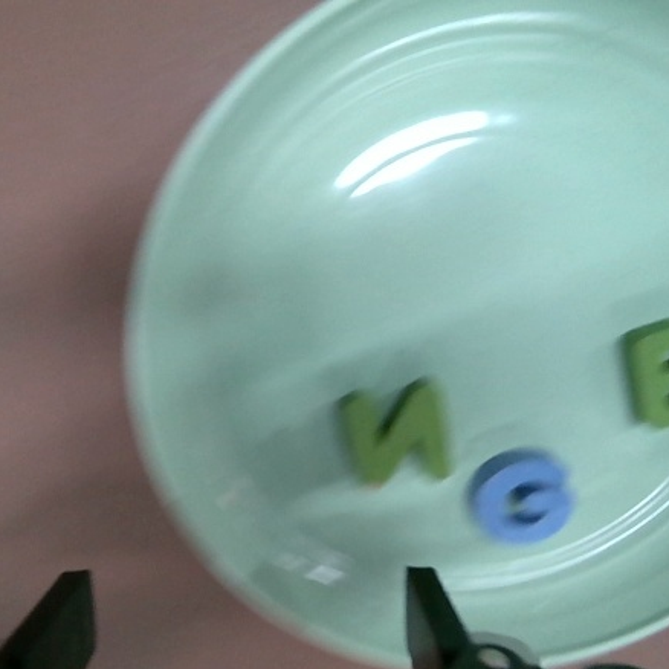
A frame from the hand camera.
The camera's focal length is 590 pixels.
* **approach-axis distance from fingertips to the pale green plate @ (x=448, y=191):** 1.3 centimeters.
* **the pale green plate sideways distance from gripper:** Right: 5.6 centimeters.
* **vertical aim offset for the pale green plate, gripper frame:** Up: 10.9 centimeters.
